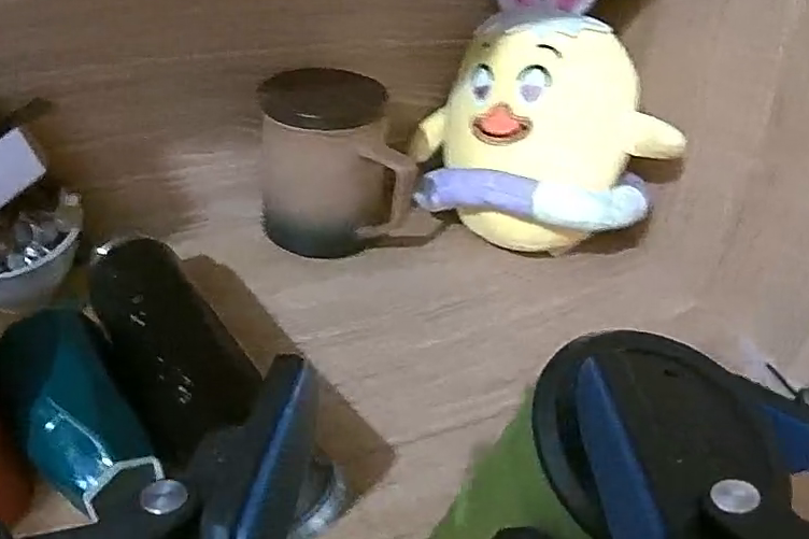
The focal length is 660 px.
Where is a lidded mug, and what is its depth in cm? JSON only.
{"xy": [327, 182], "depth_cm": 43.8}
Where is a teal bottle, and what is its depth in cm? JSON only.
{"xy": [74, 402], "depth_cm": 25.3}
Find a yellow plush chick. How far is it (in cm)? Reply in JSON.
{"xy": [548, 155], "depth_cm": 44.6}
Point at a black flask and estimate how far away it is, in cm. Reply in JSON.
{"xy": [182, 349], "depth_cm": 29.9}
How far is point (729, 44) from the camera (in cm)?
42.5
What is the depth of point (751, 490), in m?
0.077
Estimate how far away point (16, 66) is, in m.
0.368
